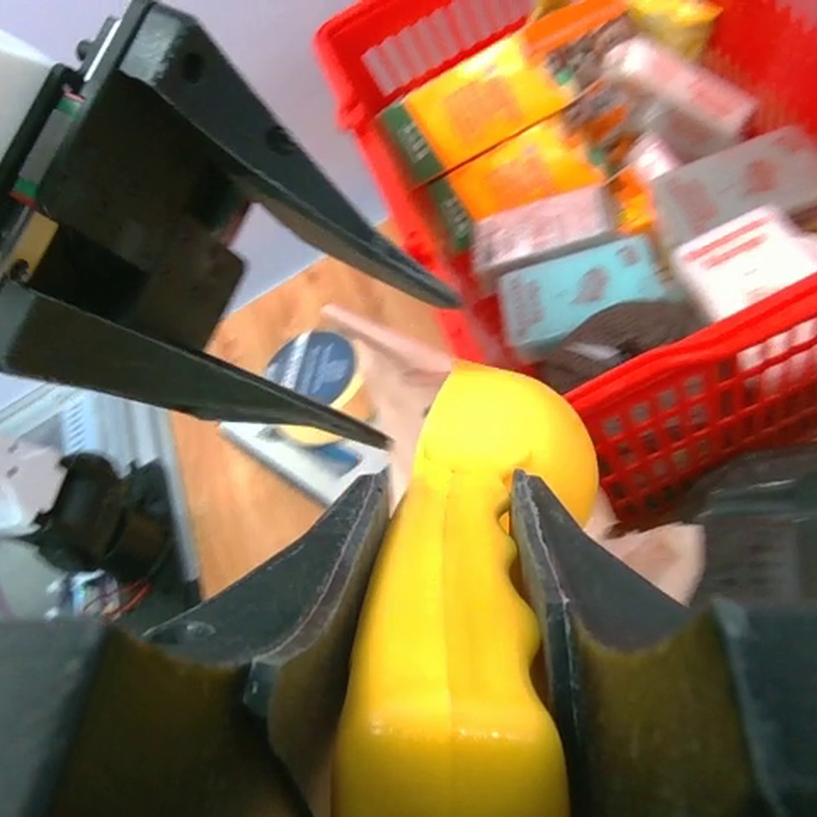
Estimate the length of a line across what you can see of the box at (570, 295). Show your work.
Physical size ~ 11.6 cm
Edges: (506, 324), (654, 258)
Size in pixels = sqrt((654 - 506)**2 + (324 - 258)**2) = 162 px
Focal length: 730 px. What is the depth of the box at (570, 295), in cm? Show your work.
Depth = focal length * physical size / size in pixels = 730 * 11.6 / 162 = 52.3 cm
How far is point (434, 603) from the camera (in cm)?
9.4
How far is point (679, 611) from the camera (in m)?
0.078
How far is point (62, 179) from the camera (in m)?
0.177
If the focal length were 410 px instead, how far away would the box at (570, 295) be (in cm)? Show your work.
Depth = focal length * physical size / size in pixels = 410 * 11.6 / 162 = 29.4 cm
